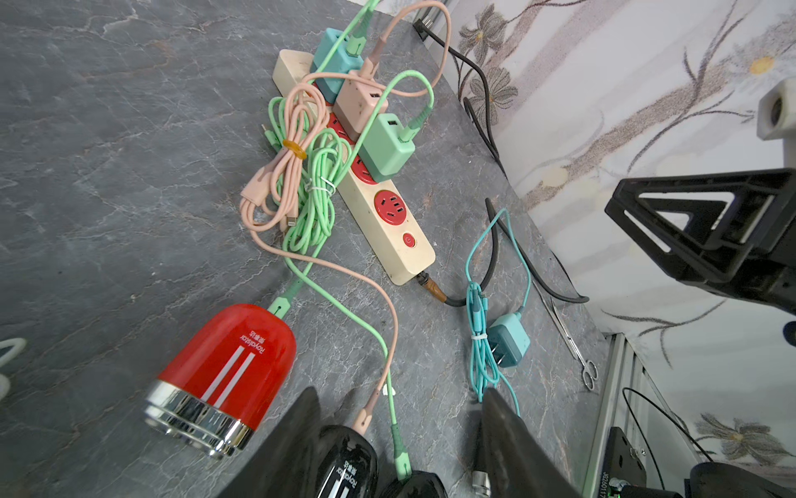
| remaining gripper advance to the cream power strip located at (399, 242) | 6.8 inches |
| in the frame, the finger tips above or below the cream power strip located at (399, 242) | below |
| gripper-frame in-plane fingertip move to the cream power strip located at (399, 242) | left: 0.2 inches, down: 1.1 inches |
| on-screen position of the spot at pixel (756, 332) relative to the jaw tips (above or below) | above |
